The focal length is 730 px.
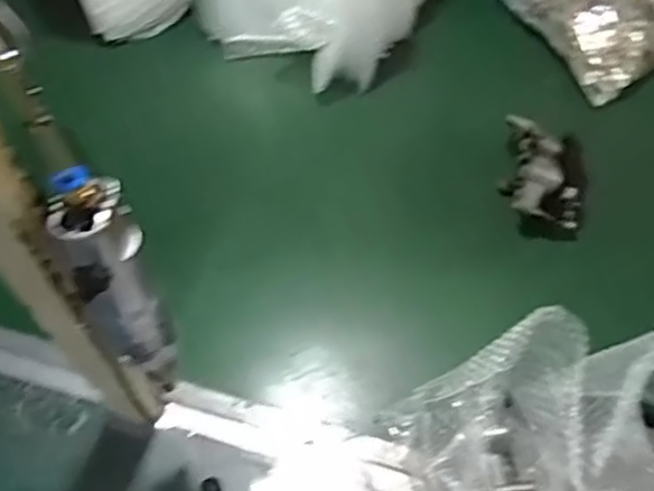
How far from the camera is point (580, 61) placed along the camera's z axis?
29.85 inches

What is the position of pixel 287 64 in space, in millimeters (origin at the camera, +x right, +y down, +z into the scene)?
(-43, -197, 793)

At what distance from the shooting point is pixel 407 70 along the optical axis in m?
0.790

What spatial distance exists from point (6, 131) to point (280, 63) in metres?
0.495

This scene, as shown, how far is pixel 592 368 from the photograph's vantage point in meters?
0.482

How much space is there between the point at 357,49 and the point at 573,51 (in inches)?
8.98

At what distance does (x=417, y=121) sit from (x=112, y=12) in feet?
1.126

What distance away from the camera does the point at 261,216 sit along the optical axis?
76.8 cm

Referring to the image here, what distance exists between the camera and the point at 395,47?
2.654 feet

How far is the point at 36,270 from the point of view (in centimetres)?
38.8

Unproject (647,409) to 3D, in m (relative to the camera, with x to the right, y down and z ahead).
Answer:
(0.236, 0.121, 0.535)

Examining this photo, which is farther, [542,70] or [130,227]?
[542,70]

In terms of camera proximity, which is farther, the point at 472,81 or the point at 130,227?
the point at 472,81

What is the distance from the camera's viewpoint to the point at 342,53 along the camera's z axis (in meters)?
0.731

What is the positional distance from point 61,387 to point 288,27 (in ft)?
1.332

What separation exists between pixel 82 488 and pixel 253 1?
1.588 ft

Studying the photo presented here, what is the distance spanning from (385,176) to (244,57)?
204 mm

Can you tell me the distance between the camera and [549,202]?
65.6cm

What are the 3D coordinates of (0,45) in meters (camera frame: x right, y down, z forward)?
(-0.121, -0.074, 0.271)

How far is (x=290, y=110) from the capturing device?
0.780m
